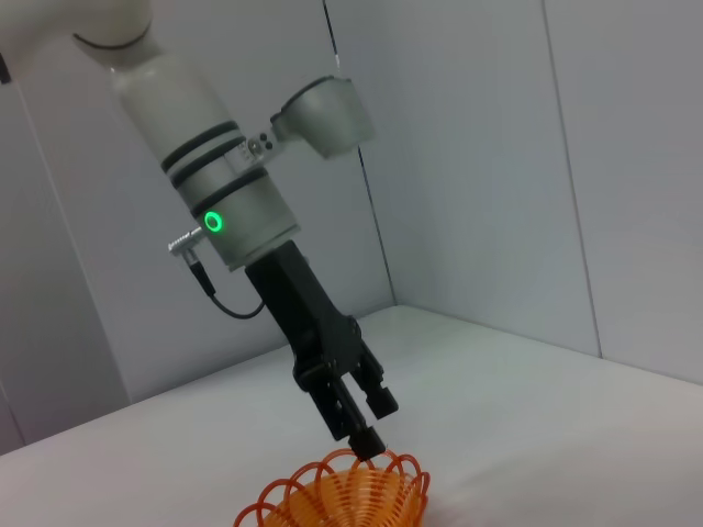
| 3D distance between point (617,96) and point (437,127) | 261 millimeters |
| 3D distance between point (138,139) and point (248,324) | 281 millimeters |
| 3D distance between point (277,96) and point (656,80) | 532 millimeters |
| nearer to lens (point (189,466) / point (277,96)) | Point (189,466) |
